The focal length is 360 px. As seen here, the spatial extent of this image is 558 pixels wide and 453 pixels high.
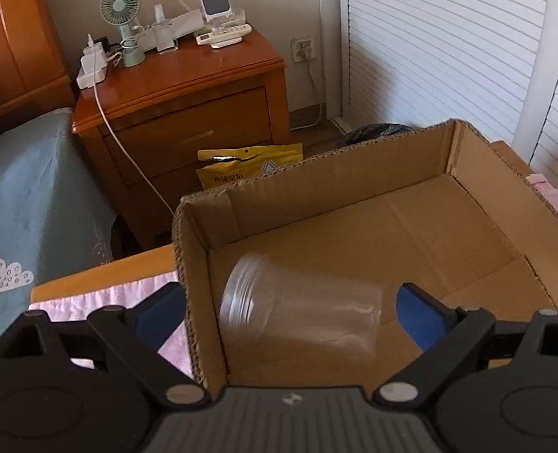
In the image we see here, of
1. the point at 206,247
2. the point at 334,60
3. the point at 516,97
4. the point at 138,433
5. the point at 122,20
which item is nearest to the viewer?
the point at 138,433

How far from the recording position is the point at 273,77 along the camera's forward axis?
73.8 centimetres

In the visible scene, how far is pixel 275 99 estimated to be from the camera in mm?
783

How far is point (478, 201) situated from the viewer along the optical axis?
29.2 centimetres

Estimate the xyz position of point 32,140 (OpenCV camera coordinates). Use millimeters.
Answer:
(-553, -179, 659)

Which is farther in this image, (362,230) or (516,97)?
(516,97)

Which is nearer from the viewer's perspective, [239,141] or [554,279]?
[554,279]

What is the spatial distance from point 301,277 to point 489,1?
1.992 ft

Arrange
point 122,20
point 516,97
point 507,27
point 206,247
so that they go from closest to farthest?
point 206,247 → point 507,27 → point 516,97 → point 122,20

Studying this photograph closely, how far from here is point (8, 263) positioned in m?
0.448

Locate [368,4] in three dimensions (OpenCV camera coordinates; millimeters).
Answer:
(251, -627, 868)

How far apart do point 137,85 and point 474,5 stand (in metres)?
0.712

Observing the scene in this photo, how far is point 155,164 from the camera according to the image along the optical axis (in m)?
0.782

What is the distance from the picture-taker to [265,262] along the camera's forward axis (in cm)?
28.2

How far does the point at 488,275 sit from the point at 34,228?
2.002 feet

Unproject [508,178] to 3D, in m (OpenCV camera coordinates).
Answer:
(0.181, -0.035, 0.244)

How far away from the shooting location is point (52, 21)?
67.4 cm

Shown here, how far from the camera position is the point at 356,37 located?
1.013m

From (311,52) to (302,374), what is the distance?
114.8 cm

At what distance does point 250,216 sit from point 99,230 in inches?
21.80

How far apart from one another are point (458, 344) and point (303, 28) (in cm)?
119.7

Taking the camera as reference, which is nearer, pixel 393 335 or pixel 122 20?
pixel 393 335

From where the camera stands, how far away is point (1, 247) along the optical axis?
46.9cm
